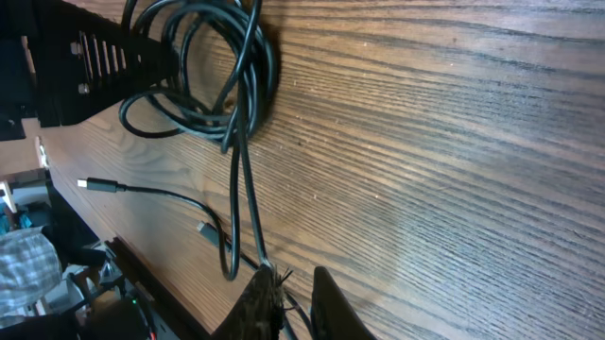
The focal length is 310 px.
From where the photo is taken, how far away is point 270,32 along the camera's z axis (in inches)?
7.14

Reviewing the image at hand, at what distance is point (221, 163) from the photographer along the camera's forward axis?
0.250 metres

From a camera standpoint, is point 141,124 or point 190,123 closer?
point 190,123

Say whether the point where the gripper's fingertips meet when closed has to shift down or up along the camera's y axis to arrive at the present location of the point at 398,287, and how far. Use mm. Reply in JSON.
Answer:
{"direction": "down", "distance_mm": 31}

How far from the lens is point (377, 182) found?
160 millimetres

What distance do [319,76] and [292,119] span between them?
0.106 feet

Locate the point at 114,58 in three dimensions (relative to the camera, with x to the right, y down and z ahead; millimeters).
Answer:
(-108, -64, 177)

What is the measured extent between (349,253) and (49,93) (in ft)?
0.604

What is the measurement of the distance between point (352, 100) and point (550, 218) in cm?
9.7

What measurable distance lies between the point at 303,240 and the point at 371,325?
6.7 cm

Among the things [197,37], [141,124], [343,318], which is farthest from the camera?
[141,124]

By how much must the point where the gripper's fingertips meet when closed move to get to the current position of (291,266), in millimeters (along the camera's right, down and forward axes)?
(-6, 37, 130)

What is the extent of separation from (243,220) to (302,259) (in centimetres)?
6.4

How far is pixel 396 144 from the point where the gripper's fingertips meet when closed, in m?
0.085

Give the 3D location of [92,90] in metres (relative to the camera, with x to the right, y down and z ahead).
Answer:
(-0.117, -0.044, 0.171)

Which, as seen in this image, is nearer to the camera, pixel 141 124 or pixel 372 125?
pixel 372 125

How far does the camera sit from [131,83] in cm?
19.0

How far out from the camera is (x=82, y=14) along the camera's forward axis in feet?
0.513

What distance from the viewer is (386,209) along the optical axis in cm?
16.1

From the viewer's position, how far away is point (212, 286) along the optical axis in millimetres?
320

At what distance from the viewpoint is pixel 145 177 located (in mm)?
363

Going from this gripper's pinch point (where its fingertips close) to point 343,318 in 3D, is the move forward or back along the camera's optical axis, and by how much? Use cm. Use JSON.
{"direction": "back", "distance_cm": 3.3}

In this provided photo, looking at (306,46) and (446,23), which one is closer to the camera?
(446,23)

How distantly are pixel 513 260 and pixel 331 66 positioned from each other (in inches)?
4.81

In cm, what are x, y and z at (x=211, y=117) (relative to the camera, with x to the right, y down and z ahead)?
(-6.3, -3.6, 21.7)

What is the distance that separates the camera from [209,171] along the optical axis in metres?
0.265

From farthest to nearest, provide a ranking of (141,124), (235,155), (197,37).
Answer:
1. (141,124)
2. (197,37)
3. (235,155)
